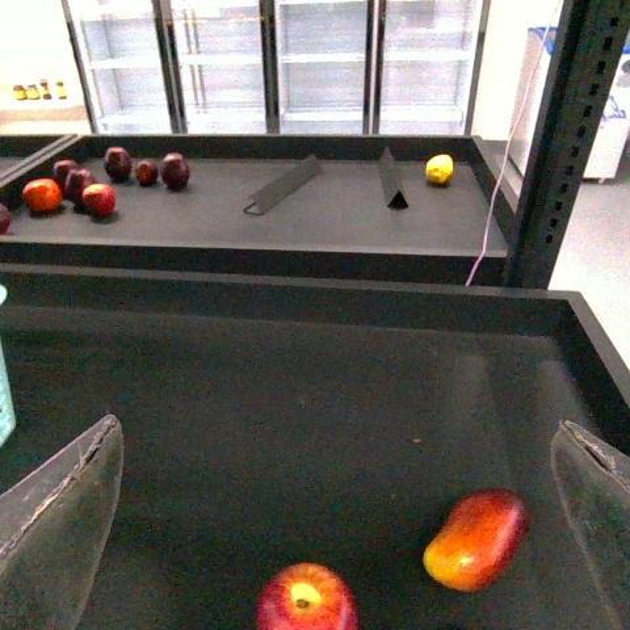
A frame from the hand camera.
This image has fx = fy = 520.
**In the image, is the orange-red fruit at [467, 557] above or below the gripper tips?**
In the image, the orange-red fruit at [467, 557] is below the gripper tips.

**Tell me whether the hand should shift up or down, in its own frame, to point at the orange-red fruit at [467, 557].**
It's down.

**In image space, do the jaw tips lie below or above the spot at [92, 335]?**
In the image, the jaw tips are below the spot at [92, 335].

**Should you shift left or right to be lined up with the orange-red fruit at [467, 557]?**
Right, as far as I can tell.

